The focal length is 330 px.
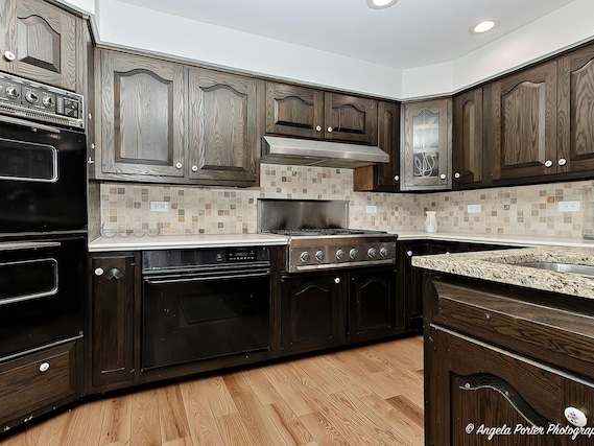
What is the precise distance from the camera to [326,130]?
8.87ft

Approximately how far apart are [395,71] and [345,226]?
57.0 inches

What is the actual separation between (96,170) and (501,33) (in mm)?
2960

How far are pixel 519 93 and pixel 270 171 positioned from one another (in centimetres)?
193

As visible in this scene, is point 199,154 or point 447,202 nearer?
point 199,154

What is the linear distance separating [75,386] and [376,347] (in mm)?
2008

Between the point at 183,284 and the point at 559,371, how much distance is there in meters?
1.74

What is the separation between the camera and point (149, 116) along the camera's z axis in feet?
7.02

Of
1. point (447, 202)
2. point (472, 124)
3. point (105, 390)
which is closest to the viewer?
point (105, 390)

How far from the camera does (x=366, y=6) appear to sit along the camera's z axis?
2.11 meters

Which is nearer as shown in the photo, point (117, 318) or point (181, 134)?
point (117, 318)

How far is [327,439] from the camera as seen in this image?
1.54m

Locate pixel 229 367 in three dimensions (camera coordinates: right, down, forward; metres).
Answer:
(-0.44, 0.93, 2.14)

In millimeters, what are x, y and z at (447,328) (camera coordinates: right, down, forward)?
(437, 307, 993)

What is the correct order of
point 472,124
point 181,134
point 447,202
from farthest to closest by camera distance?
1. point 447,202
2. point 472,124
3. point 181,134

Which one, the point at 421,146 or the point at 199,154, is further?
the point at 421,146

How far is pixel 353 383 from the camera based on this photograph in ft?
6.70

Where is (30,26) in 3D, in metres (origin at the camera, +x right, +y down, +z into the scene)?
(-1.26, -0.93, 1.53)

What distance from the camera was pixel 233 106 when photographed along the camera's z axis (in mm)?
2382

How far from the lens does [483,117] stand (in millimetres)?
2714

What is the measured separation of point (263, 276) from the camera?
2.21 metres

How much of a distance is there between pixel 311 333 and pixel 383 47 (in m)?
2.24

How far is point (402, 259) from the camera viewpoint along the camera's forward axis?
275 cm
